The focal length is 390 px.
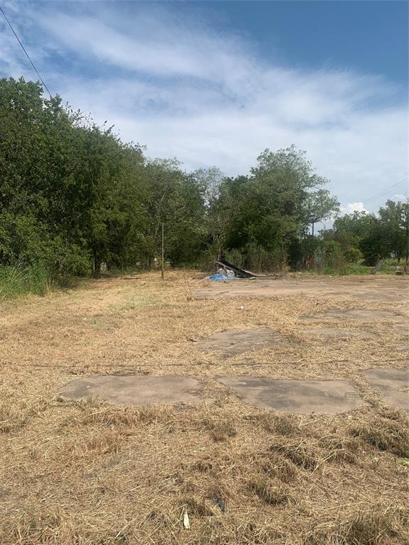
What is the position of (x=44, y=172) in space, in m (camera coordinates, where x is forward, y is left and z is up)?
(12.59, 5.20, 3.24)

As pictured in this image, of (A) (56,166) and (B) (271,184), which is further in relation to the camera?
(B) (271,184)

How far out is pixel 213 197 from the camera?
1096 inches

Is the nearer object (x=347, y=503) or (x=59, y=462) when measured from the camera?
(x=347, y=503)

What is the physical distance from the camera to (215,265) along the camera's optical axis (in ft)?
70.2

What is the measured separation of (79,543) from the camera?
179 centimetres

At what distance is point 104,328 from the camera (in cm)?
670

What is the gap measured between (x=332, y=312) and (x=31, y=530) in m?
7.27

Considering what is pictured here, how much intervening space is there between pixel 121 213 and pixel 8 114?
18.0 feet

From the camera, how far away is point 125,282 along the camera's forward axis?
1698 cm

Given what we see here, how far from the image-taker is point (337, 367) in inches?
167

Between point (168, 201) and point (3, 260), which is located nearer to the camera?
point (3, 260)

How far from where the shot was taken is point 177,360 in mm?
4660

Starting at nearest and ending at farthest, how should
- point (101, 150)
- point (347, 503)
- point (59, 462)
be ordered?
point (347, 503)
point (59, 462)
point (101, 150)

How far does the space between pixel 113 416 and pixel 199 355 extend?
6.54ft

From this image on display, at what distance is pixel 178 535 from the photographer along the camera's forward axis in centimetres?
182

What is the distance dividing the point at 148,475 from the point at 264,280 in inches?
619

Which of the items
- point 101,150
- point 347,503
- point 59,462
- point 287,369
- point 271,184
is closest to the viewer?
point 347,503

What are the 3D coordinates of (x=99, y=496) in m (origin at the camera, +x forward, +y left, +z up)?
(2.11, 0.57, -1.22)

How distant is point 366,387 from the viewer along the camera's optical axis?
3604mm

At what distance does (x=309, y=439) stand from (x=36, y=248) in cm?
1069

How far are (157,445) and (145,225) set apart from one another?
18.1 m

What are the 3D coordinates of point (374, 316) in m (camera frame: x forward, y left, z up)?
(7.58, -3.33, -0.87)
